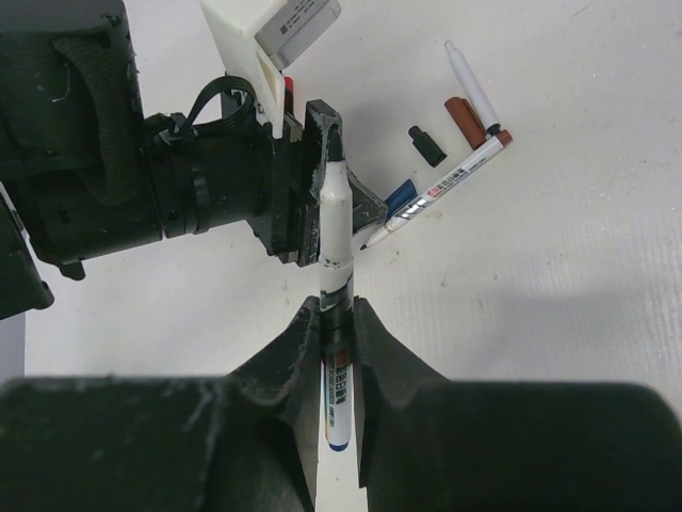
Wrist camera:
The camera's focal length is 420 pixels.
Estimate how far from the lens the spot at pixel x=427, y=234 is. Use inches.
Measured from the camera, the spot at pixel x=427, y=234 is 12.1 in away.
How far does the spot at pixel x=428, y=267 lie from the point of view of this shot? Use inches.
From where the picture was taken, the spot at pixel x=428, y=267 is about 12.0 in away.
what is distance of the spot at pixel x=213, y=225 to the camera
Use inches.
The range from the camera to the spot at pixel x=213, y=225 is 9.1 in.
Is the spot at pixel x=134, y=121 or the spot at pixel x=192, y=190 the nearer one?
Of the spot at pixel x=192, y=190 and the spot at pixel x=134, y=121, the one nearer the lens is the spot at pixel x=134, y=121.
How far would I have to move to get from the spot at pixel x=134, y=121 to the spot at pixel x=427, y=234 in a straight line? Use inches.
distance from the spot at pixel x=134, y=121 to the spot at pixel x=427, y=234 is roughly 8.1 in
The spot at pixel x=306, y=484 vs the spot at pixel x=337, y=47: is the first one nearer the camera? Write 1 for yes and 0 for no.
1
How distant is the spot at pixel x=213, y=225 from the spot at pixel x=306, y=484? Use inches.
distance from the spot at pixel x=306, y=484 to the spot at pixel x=213, y=225 is roughly 7.0 in
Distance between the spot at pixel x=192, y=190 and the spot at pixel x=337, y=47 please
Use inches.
As the crow flies, the spot at pixel x=192, y=190 to the spot at pixel x=337, y=47 is 9.1 in.
